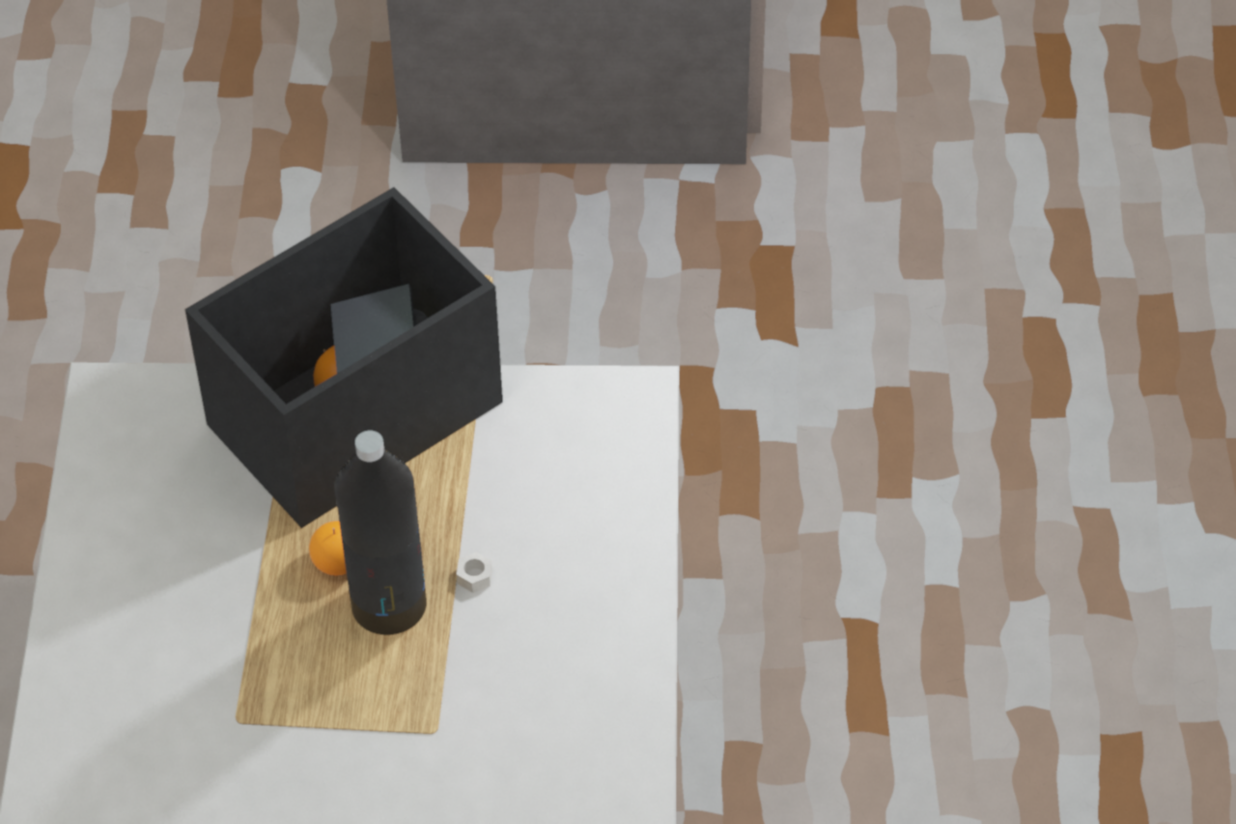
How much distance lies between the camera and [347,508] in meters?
3.421

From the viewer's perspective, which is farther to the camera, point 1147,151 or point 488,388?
point 1147,151

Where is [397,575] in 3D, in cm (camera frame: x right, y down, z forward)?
(-24.8, 18.4, 351.0)

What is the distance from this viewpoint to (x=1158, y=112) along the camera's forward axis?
16.653 ft

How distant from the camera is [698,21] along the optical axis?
4758 mm

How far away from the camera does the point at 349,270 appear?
375.7 cm

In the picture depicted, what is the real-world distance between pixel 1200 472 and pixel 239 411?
1.636 m

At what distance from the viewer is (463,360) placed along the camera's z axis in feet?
12.098

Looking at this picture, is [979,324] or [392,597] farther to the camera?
[979,324]

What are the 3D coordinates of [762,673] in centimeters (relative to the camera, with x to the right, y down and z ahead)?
(20.4, 37.1, 442.3)

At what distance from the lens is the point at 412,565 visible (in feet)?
11.548

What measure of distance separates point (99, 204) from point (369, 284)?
1.300 metres

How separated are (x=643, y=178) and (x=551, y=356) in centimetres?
39.2

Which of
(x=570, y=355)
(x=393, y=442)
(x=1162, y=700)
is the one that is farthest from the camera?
(x=570, y=355)

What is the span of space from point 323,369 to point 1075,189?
1.686 metres

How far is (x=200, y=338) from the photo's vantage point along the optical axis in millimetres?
3624

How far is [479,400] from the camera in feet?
12.359
